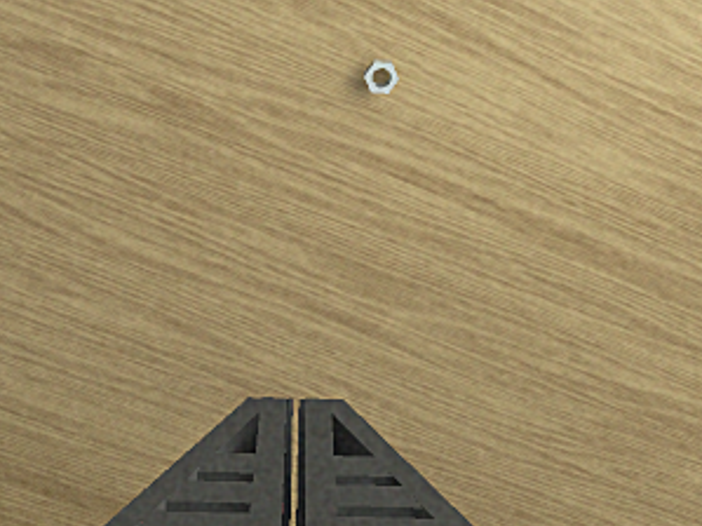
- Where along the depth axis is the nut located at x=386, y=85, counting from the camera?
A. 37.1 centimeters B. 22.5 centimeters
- A
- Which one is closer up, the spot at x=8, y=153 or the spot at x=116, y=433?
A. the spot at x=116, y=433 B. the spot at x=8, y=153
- B
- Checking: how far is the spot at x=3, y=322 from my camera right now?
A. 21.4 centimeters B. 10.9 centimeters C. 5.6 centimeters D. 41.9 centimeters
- D
